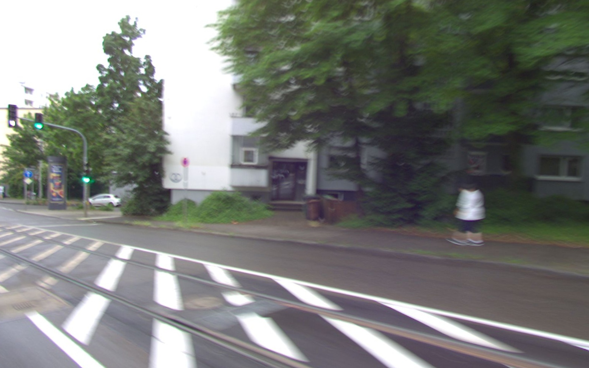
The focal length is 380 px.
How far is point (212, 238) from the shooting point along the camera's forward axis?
1247 cm

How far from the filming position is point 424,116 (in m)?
11.7

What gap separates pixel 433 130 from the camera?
13.2 metres

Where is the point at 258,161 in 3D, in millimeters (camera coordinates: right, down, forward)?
(-2011, -1234, 21152)

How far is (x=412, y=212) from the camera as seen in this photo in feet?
42.6

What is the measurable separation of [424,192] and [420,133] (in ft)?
6.14

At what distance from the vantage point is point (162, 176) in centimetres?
2112

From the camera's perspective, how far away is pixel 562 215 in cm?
1236

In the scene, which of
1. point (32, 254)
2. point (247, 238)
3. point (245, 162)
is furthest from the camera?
point (245, 162)

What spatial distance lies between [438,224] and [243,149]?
12.0 m

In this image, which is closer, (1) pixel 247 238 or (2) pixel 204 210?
(1) pixel 247 238

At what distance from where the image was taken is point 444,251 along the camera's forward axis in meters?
8.63

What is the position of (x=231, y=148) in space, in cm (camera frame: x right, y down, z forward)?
(-348, -189, 2091)

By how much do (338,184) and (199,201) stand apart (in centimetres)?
820

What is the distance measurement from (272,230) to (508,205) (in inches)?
323

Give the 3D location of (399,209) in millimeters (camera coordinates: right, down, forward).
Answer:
(3616, 863, 12993)

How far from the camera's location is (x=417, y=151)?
11.9m

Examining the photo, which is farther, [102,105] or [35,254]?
[102,105]

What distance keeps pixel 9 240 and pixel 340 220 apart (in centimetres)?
1188

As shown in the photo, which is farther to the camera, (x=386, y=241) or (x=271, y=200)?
(x=271, y=200)

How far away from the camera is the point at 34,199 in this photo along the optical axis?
1720 inches

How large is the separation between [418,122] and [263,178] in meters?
10.7

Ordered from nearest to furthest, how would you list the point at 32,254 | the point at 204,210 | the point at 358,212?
the point at 32,254, the point at 358,212, the point at 204,210
